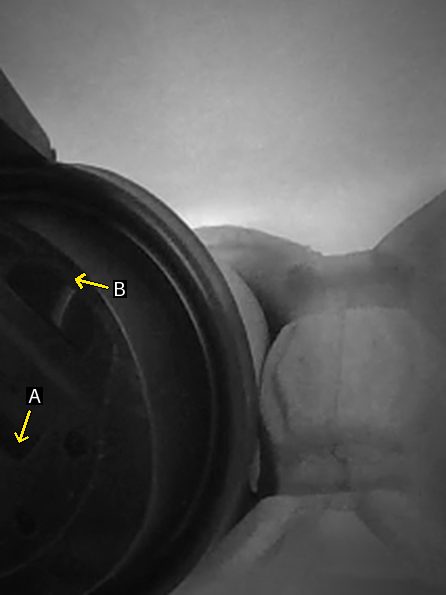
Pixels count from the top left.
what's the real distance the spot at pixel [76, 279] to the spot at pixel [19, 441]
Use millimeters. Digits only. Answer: 29
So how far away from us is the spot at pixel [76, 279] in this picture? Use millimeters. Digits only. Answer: 126
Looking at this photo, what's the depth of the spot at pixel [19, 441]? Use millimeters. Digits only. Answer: 131
